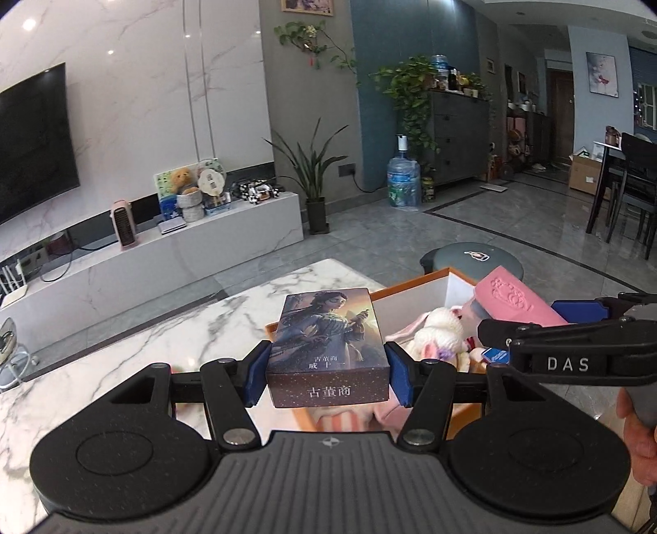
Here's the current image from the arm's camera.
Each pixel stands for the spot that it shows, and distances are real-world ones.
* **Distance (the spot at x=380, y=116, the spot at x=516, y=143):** 301.4 centimetres
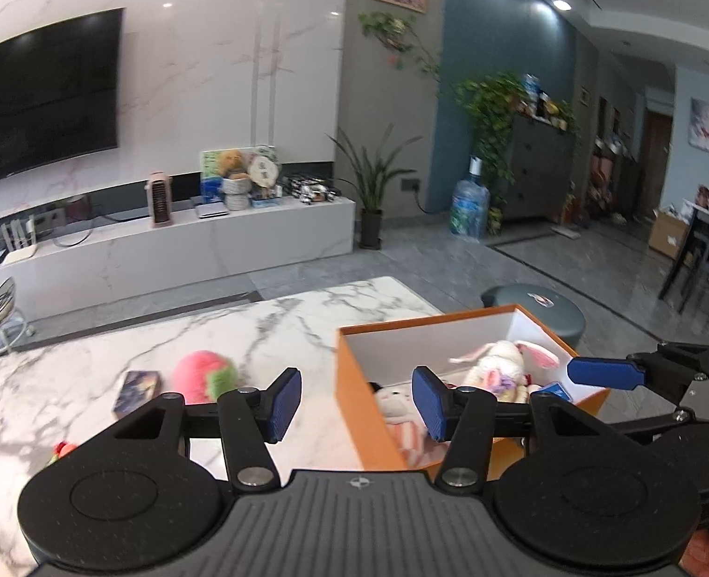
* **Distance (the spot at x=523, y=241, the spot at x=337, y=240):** 148.4 centimetres
